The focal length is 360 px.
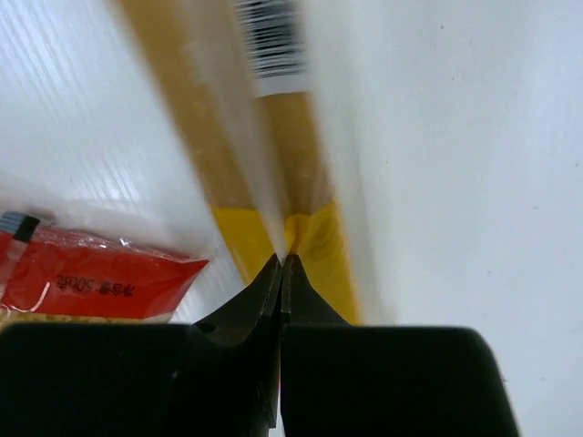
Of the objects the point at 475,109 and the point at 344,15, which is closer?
the point at 344,15

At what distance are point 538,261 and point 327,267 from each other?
0.152 meters

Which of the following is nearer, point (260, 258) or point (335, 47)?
point (335, 47)

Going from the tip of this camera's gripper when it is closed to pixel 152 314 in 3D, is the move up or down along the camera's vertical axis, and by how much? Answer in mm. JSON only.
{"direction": "down", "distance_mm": 31}

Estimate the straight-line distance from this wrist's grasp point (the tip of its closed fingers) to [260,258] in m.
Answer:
0.056

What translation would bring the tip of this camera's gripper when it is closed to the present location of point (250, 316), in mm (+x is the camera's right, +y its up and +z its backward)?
(-5, -4, 67)

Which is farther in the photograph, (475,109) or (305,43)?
(475,109)

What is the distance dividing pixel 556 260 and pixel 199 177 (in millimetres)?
243

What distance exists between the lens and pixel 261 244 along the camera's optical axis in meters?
0.200

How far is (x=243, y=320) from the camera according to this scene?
0.258 feet

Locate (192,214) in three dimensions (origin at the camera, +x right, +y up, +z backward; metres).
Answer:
(-0.056, 0.001, -0.188)

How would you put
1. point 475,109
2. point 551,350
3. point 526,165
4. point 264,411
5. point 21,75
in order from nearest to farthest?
point 264,411 < point 21,75 < point 475,109 < point 526,165 < point 551,350

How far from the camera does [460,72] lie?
17.7 centimetres

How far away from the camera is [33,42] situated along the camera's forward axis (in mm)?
144

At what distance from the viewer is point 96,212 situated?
17.8cm

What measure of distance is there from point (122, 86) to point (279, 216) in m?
0.097

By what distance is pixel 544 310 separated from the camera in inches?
10.50

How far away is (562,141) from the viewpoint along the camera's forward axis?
204 mm

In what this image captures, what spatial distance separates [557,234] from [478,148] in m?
0.095

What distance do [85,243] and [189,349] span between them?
16.6cm

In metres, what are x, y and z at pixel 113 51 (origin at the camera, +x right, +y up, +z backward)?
(-0.079, 0.070, -0.150)

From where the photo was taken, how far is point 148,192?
17.9 cm

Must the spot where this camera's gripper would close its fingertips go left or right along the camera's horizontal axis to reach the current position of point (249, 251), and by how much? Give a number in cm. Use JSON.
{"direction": "left", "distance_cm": 2.2}

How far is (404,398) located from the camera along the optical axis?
0.098ft

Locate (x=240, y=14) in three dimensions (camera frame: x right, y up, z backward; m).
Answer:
(-0.025, 0.086, -0.151)

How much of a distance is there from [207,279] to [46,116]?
0.113m

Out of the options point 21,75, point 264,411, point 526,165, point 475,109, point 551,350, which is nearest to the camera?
point 264,411
